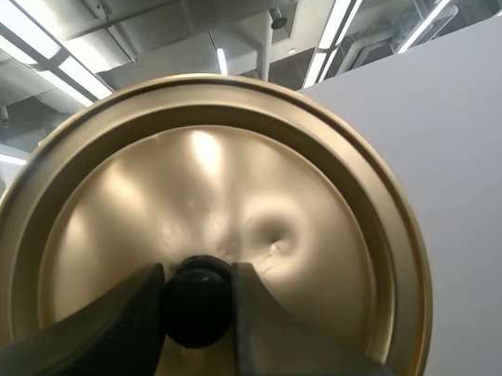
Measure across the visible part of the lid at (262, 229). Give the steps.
True size ≈ 15.8 cm
Edge pixels: (1, 202), (422, 247)
Size in the image = √((422 - 1)² + (247 - 202)²) = 423 px
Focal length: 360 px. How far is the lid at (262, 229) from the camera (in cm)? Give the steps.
Distance from the camera = focal length × true size / size in the image = 360 × 15.8 / 423 = 13.4 cm
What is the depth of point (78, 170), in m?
0.14
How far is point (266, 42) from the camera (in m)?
2.68
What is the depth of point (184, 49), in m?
2.45
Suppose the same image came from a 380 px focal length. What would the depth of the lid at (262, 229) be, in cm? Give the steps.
Distance from the camera = focal length × true size / size in the image = 380 × 15.8 / 423 = 14.2 cm
